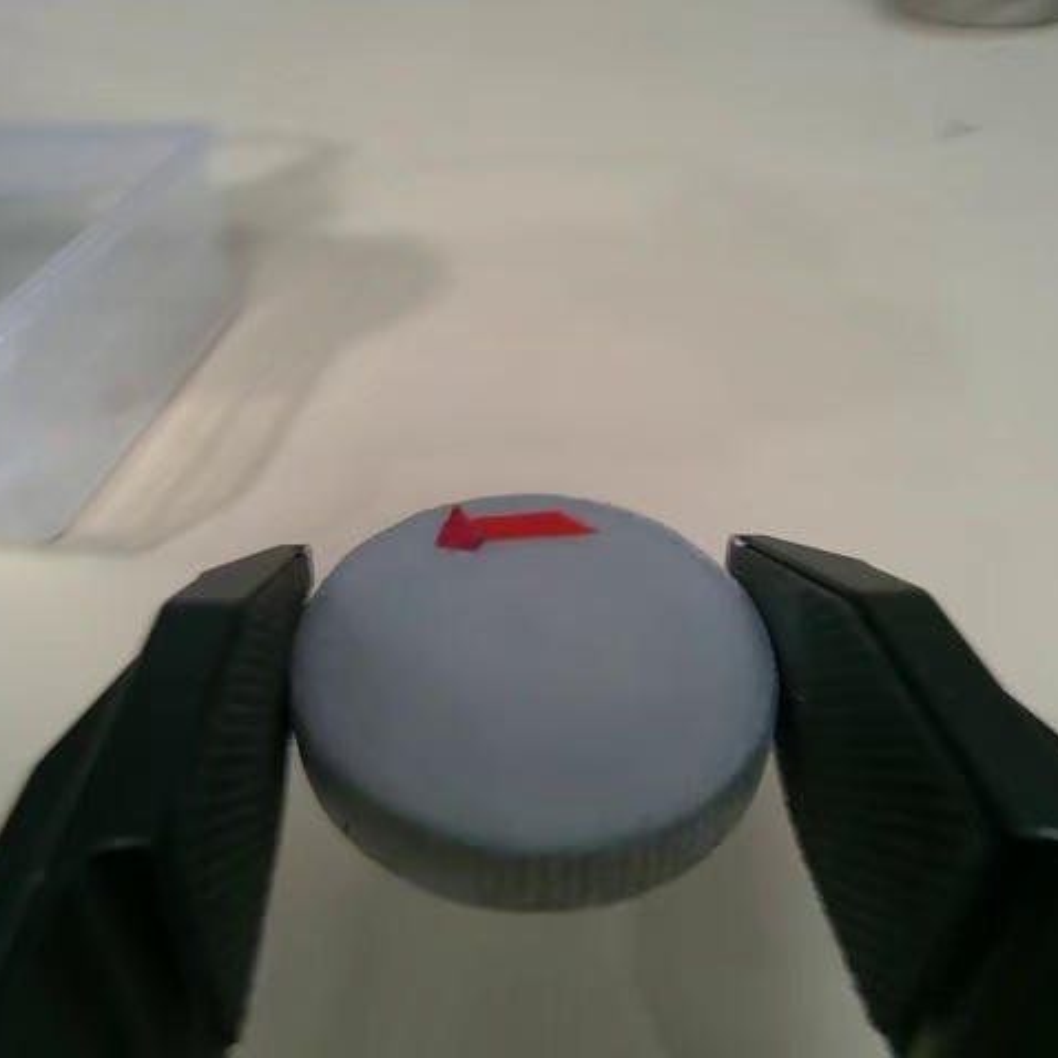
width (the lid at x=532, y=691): 2 in.
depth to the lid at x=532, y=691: 3 in.
